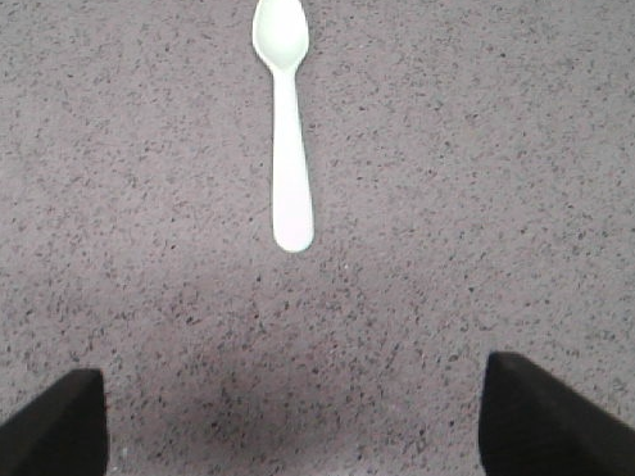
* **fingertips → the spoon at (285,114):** 9.7 in.
